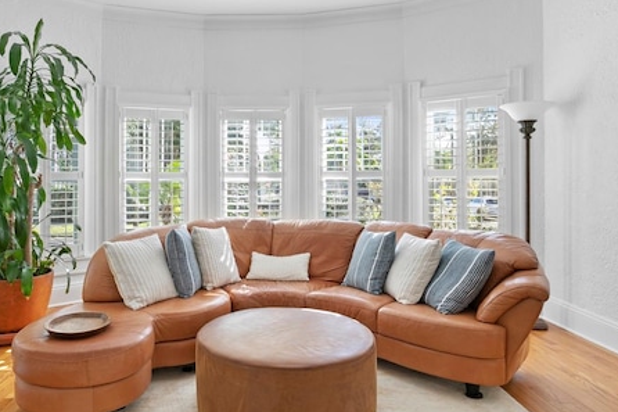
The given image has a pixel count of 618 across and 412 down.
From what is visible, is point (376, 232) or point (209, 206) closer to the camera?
point (376, 232)

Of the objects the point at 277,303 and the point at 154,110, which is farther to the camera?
the point at 154,110

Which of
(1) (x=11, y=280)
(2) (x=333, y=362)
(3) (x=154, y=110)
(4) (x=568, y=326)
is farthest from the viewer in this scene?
(3) (x=154, y=110)

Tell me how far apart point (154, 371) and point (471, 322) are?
6.55 ft

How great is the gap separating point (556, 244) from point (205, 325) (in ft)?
10.1

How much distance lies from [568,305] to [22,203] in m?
4.43

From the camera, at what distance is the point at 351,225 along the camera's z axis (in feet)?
13.5

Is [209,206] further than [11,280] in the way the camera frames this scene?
Yes

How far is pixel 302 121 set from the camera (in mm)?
5094

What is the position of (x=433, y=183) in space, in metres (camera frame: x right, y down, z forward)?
(1.23, -0.23, 4.89)

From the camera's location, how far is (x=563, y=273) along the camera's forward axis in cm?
416

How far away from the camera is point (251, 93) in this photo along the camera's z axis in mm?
5042

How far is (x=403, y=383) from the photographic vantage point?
3.00 m

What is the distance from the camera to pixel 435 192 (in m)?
4.87

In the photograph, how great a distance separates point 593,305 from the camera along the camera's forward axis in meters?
3.86

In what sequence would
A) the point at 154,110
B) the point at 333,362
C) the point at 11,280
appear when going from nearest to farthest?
the point at 333,362
the point at 11,280
the point at 154,110

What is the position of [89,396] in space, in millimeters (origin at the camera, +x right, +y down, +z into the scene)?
(-1086, 934, 2274)

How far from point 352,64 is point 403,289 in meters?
2.71

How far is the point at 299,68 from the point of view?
508 cm

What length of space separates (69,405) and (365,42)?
4.25 m

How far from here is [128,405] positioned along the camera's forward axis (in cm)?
257

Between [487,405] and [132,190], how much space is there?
3.69 meters
